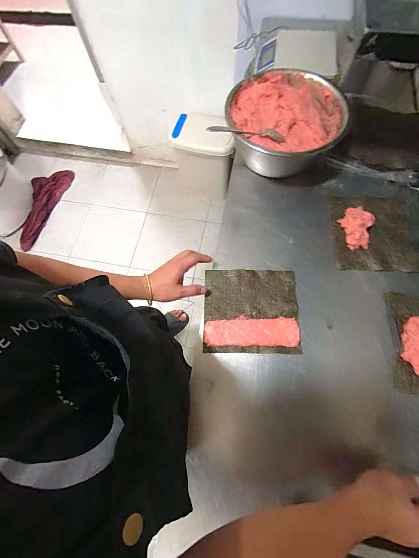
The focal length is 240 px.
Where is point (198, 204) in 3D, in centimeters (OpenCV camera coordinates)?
(-7.2, -49.1, 161.2)

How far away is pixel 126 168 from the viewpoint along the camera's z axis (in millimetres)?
1686

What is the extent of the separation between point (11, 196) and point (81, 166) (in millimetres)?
478

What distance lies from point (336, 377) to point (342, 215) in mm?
377

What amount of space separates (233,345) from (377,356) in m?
0.286

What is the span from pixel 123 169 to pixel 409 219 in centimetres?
165.5

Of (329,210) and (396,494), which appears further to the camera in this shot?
(329,210)

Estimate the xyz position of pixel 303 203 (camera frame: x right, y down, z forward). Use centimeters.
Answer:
(24.0, -19.3, 62.6)

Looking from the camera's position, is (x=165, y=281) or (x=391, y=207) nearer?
(x=165, y=281)

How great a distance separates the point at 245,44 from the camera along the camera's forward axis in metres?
0.910

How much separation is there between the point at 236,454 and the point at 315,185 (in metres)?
0.646

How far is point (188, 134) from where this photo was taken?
3.986ft

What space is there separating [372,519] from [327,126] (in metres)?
0.791

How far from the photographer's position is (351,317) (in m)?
0.522

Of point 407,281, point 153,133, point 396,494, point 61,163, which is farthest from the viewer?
point 61,163

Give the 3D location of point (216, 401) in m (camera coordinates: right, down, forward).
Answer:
(0.013, 0.243, 0.485)

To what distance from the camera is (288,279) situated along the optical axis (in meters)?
0.555

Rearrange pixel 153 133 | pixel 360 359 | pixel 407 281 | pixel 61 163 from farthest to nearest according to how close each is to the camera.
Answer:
pixel 61 163, pixel 153 133, pixel 407 281, pixel 360 359

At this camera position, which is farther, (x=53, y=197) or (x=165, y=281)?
(x=53, y=197)

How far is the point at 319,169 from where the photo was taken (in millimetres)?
640

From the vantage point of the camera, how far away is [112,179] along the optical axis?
5.481 ft

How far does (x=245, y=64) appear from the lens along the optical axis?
0.976 m

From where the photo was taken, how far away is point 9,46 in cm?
175.7
